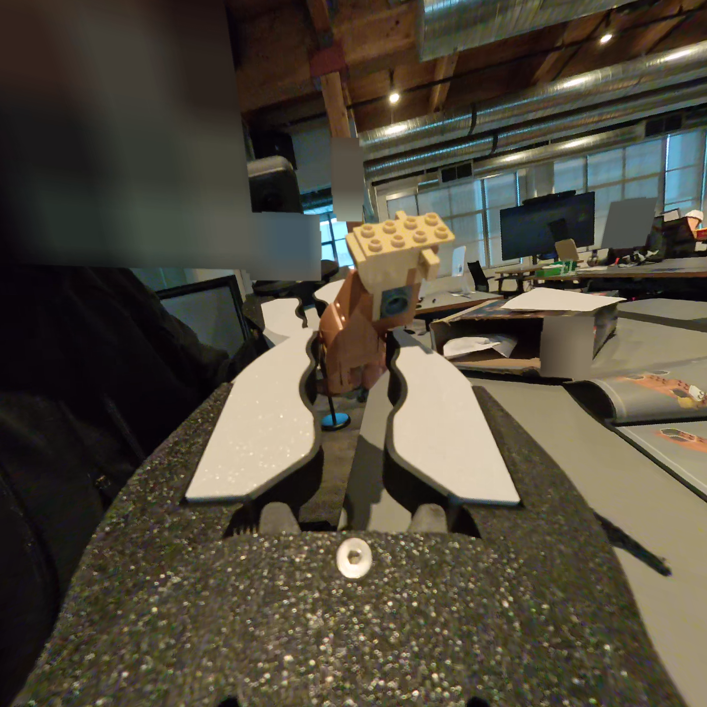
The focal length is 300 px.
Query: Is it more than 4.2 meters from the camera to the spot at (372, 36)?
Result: No.
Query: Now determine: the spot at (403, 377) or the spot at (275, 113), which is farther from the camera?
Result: spot at (275, 113)
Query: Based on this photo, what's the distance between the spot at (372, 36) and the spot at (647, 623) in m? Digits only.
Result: 3.81
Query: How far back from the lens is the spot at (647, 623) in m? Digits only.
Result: 0.14
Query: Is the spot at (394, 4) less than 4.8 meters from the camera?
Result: Yes.
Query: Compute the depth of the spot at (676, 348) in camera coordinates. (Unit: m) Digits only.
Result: 0.45
